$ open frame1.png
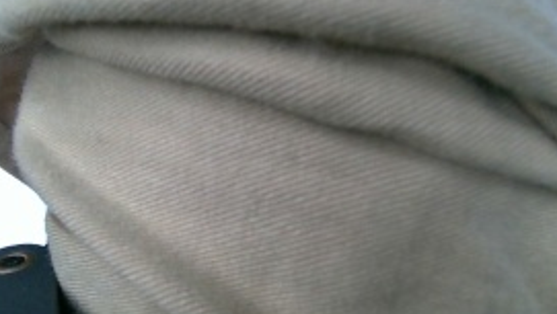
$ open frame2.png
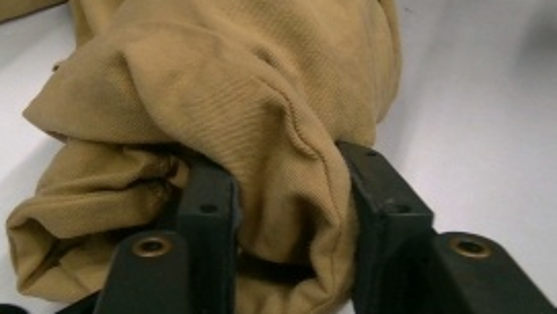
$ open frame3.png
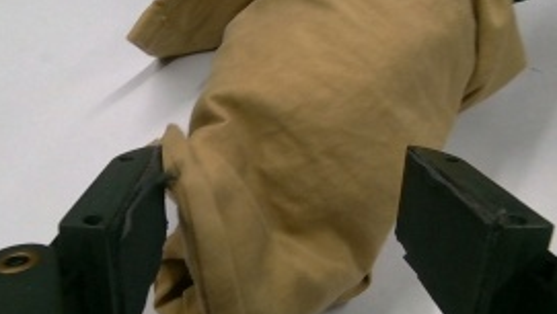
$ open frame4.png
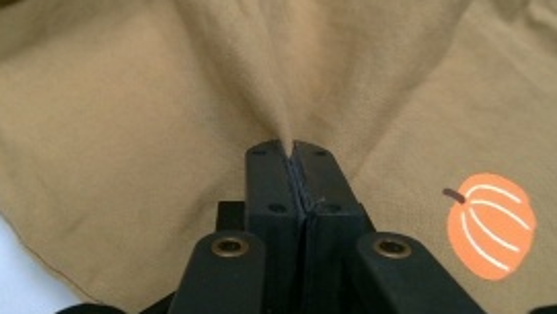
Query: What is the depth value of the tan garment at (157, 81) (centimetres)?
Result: about 14.2 cm
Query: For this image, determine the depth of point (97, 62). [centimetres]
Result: about 14.4 cm
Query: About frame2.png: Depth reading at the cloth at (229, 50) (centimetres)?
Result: about 9.0 cm
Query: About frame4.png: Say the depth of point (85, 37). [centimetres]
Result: about 15.0 cm
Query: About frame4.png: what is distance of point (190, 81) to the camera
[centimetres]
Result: about 14.2 cm
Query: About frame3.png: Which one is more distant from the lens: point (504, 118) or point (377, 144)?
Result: point (504, 118)
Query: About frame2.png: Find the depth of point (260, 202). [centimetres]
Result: about 9.2 cm
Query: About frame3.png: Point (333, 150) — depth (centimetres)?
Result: about 10.6 cm
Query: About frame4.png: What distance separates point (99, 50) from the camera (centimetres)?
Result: about 14.7 cm
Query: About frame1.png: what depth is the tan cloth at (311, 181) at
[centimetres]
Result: about 5.5 cm
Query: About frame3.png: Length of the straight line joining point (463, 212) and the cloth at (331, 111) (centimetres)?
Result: about 4.2 cm
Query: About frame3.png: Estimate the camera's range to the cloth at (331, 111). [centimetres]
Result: about 11.0 cm
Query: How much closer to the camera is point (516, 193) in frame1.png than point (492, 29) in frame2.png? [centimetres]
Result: 17.3 cm
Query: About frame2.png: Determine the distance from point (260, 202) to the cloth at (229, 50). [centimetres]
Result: about 3.1 cm
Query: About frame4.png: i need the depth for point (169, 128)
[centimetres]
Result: about 13.2 cm
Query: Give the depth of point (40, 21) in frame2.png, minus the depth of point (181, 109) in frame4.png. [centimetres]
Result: 4.6 cm
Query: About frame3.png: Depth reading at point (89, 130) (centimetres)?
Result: about 22.1 cm
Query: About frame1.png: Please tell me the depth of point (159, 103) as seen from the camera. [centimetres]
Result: about 5.9 cm
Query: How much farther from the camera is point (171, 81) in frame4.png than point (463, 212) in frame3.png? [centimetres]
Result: 6.3 cm
